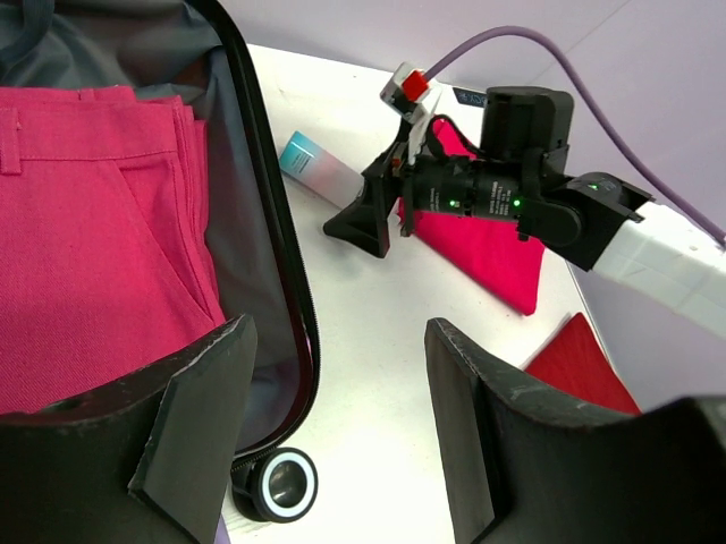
In the camera image, is the tube up or down from the luggage?
Answer:
Up
To line up with the tube, should the gripper slide right or left?
Answer:
Left
gripper left or right of the luggage?
Answer:
Right
Suppose the gripper extends 0.1 m forward. Do the fingertips end up short of the point level with the tube? Reply YES or NO.
Answer:
YES
